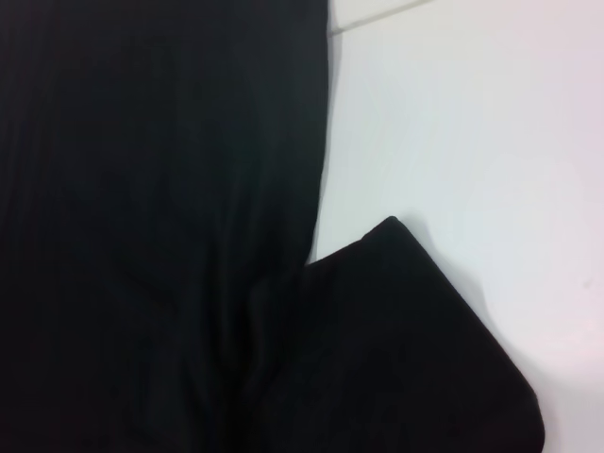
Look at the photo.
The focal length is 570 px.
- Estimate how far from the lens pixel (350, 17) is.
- Approximately 33.6 centimeters
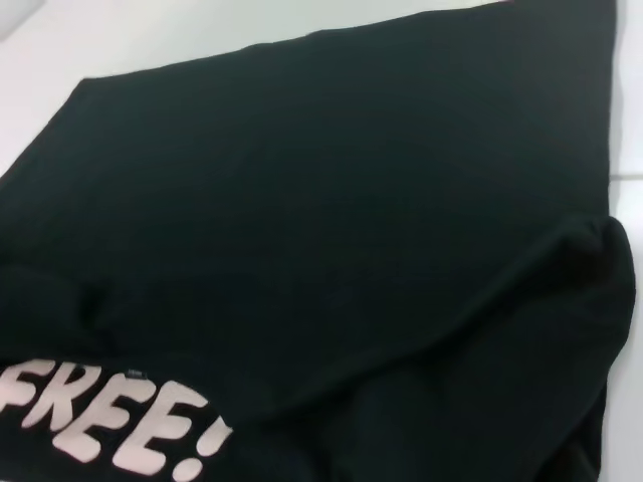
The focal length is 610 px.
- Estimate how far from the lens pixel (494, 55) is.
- Approximately 43.2 centimeters
